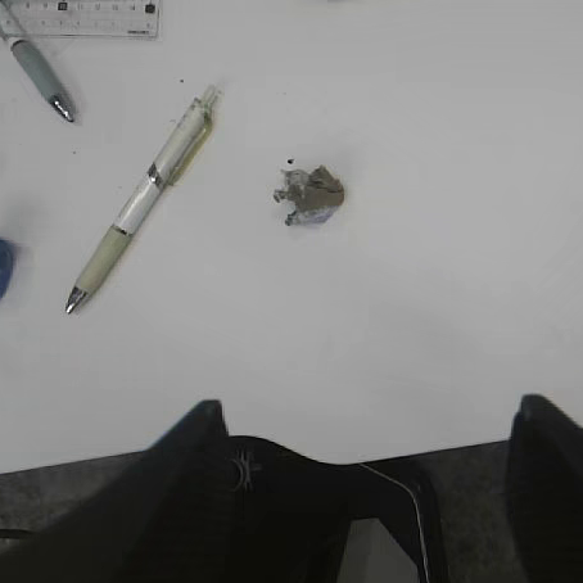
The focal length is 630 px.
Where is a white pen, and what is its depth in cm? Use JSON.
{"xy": [193, 129], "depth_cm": 35.7}
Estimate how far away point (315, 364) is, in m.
0.351
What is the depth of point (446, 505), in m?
1.118
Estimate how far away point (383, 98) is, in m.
0.358
